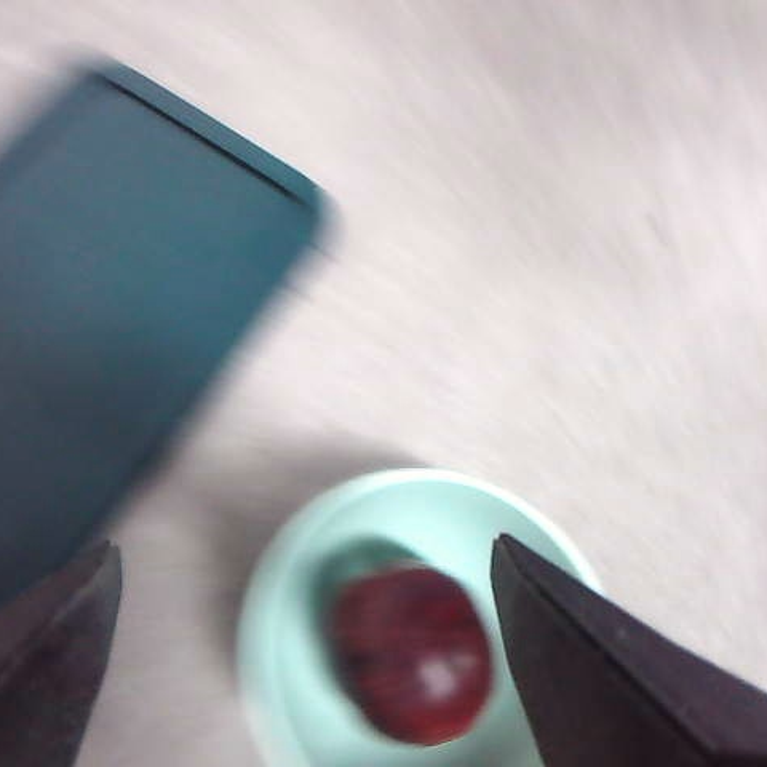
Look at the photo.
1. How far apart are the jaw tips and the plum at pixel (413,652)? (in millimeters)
127 mm
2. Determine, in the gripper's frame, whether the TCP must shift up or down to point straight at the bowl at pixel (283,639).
down
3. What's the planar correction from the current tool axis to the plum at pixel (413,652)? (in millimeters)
right 32 mm and down 91 mm
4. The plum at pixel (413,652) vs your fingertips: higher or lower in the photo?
lower
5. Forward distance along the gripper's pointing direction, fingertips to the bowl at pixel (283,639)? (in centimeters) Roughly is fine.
13 cm
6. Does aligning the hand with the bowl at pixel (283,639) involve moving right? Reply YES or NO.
NO
